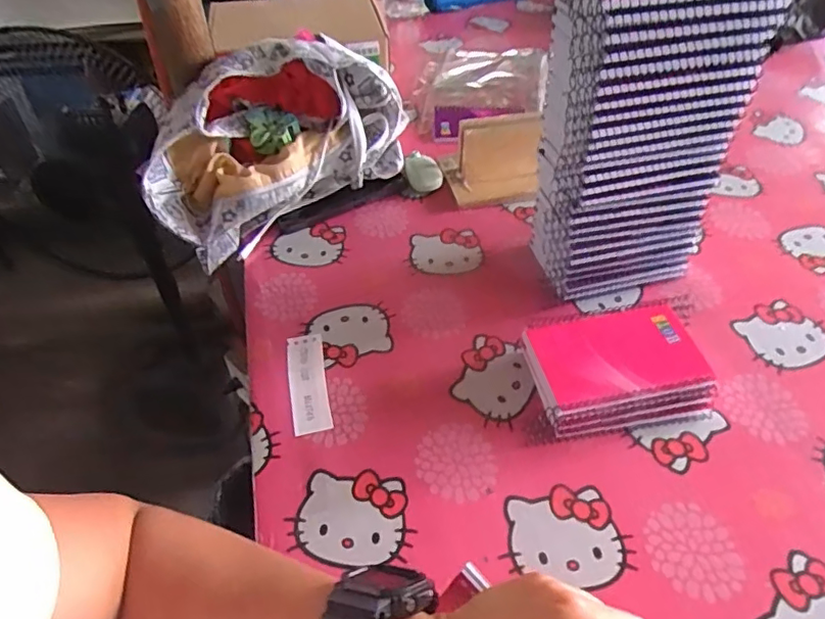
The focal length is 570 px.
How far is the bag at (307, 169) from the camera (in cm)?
66.5
